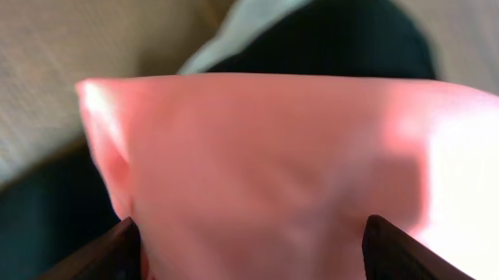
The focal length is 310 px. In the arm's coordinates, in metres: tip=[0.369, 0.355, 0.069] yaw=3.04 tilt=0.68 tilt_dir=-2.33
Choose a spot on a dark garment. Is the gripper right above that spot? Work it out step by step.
Dark garment: at (348, 36)
Going straight down, the gripper lands at: (186, 193)
Offset right in the picture ≈ 0.060 m
Offset up in the picture ≈ 0.079 m
Picture right, in the arm's axes = (cos(yaw), sin(yaw)) = (cos(3.04), sin(3.04)) = (-0.995, 0.101)
Picture up, in the arm's axes = (-sin(yaw), cos(yaw)) = (-0.101, -0.995)
Move = offset right × picture right + offset up × picture up = 0.060 × (-0.995, 0.101) + 0.079 × (-0.101, -0.995) = (-0.068, -0.073) m
Goal = tip + move = (0.369, 0.355) + (-0.068, -0.073) = (0.301, 0.282) m
Distance to move = √((-0.068)² + (-0.073)²) = 0.100 m
Lined up (within 0.02 m)? 0.100 ≥ 0.02, so no
